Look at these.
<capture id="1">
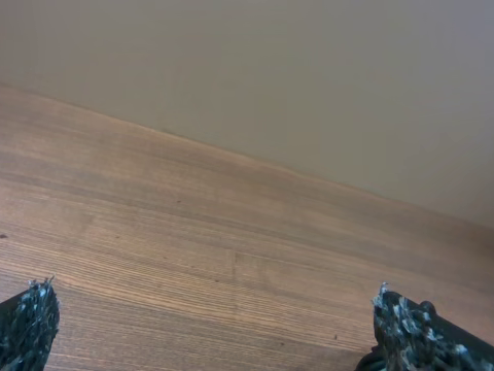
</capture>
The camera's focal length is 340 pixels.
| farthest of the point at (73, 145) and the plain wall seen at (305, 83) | the plain wall seen at (305, 83) |
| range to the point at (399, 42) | 0.559 m |
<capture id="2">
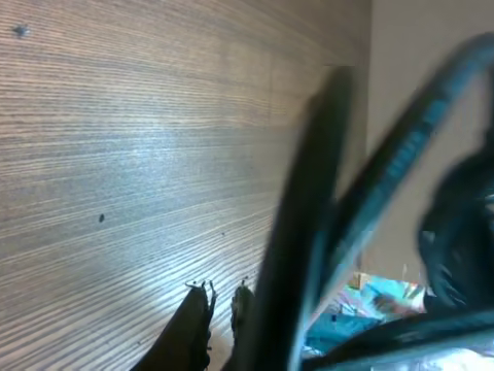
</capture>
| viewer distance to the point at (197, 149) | 0.359 m |
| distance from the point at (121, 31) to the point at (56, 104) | 0.087 m |
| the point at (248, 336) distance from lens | 0.066 m |
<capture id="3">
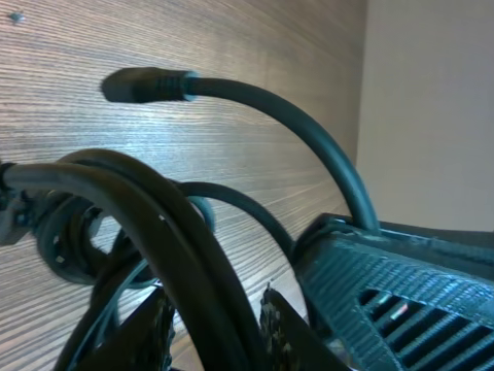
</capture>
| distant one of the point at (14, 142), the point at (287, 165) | the point at (287, 165) |
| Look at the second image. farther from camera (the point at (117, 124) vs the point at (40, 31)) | the point at (117, 124) |
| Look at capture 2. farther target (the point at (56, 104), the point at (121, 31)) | the point at (121, 31) |
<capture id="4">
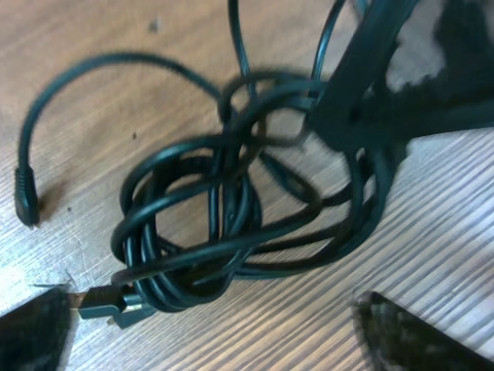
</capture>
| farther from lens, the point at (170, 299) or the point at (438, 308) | the point at (438, 308) |
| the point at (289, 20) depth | 0.247 m |
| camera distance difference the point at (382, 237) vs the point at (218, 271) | 0.096 m |
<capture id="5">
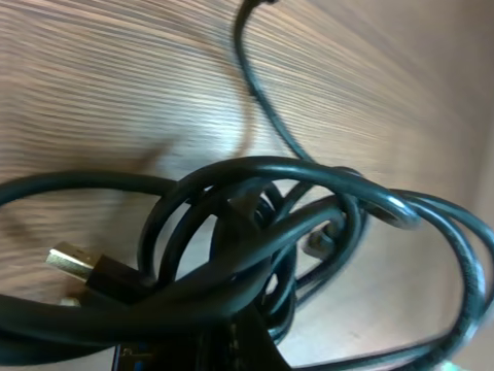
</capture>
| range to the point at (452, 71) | 0.446 m |
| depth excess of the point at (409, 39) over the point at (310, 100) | 0.100 m |
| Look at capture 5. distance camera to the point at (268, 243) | 0.091 m |
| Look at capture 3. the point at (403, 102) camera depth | 0.802 m |
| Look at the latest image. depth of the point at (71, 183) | 0.114 m |
